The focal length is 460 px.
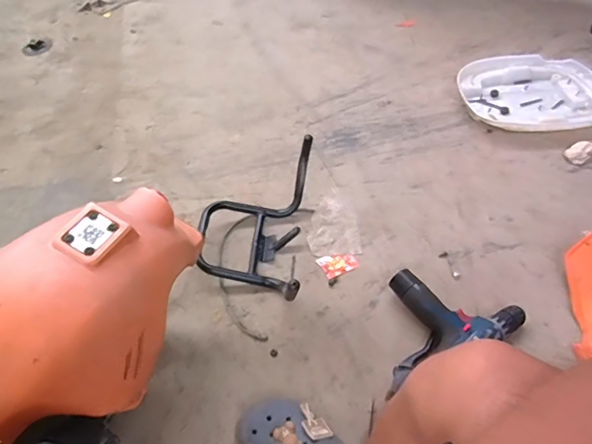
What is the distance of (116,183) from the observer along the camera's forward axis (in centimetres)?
104.2

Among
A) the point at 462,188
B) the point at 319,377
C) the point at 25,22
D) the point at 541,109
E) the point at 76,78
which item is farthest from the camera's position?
the point at 25,22

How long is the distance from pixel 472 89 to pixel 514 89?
0.12 metres

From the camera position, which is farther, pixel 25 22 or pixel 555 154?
pixel 25 22

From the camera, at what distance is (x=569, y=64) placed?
3.988 ft

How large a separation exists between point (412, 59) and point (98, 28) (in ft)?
3.19

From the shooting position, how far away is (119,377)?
497mm

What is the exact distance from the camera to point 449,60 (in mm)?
1327

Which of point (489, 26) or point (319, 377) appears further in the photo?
point (489, 26)

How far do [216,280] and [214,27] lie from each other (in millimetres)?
898

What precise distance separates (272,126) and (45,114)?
1.983 feet

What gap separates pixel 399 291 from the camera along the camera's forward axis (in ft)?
2.65

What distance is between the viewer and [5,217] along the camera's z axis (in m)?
1.01

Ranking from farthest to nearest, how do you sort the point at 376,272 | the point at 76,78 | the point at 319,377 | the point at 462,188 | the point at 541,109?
the point at 76,78, the point at 541,109, the point at 462,188, the point at 376,272, the point at 319,377

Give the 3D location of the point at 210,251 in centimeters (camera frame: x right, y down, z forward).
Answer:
(-17.0, 5.8, 92.1)

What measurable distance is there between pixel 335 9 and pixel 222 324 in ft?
3.68

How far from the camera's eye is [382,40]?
1379 millimetres

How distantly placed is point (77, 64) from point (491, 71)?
114.7cm

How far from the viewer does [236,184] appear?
40.44 inches

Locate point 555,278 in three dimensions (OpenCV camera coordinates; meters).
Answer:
(0.486, 0.106, 0.866)

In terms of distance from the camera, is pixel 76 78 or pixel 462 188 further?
pixel 76 78

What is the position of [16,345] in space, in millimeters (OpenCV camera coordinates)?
(-247, 110, 410)

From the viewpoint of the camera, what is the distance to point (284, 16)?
4.791 feet
